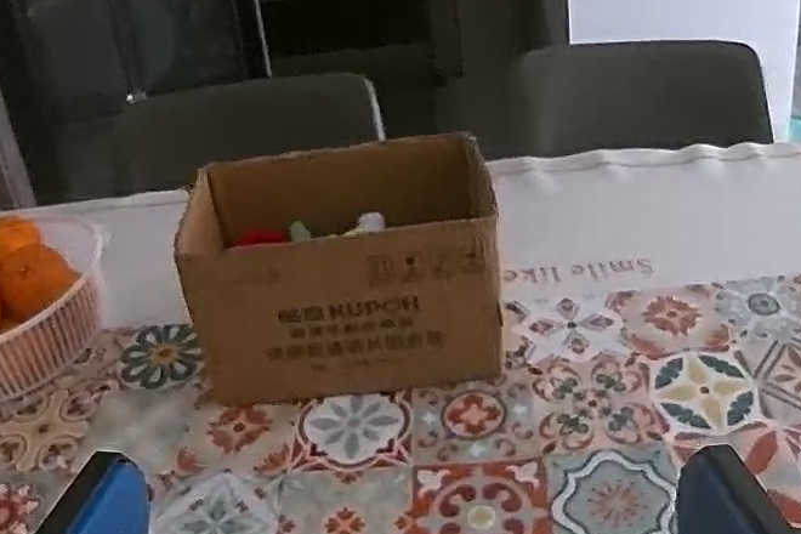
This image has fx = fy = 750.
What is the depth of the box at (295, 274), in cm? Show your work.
True span ≈ 23.1 cm
Opposite edges: (182, 287), (497, 253)
Span in pixels = √((497 - 182)² + (287 - 253)²) = 317 px
Depth = focal length × true span / span in pixels = 750 × 23.1 / 317 = 54.7 cm
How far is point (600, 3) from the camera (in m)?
1.64
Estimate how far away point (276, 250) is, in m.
0.52
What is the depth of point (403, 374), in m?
0.59
